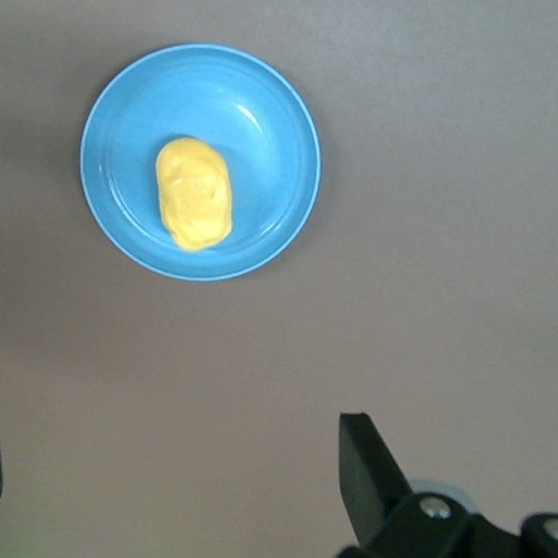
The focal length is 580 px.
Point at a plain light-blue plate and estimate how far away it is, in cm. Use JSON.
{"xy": [215, 94], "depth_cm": 47.6}
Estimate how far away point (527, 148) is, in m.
0.475
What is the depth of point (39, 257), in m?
0.533
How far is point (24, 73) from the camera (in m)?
0.487
